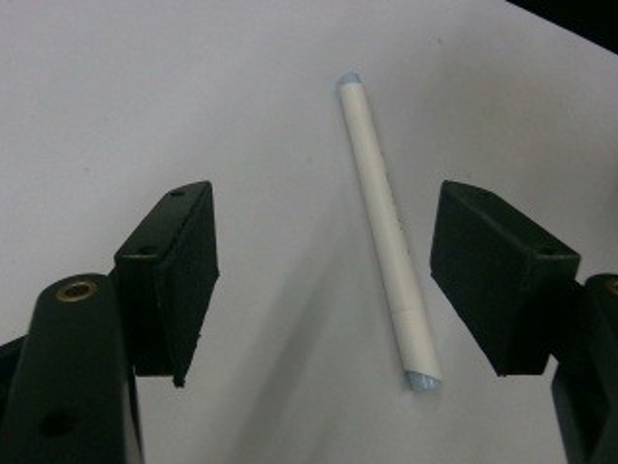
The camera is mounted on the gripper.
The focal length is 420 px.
Q1. Tell me how far it is between the surface at (279, 147) and the surface at (572, 43).
A1. 0.200 m.

Q2. Along the viewing direction, how far away is the surface at (45, 323)?
A2. 0.064 m.

Q3. I need to know which is nearer the camera, the surface at (572, 43) or the surface at (279, 147).
A3. The surface at (279, 147).

Q4. what's the real distance the surface at (130, 180) to the surface at (41, 184)
A4. 0.035 m.

Q5. Tell me the distance from the viewpoint to the surface at (503, 339).
A5. 0.083 m.

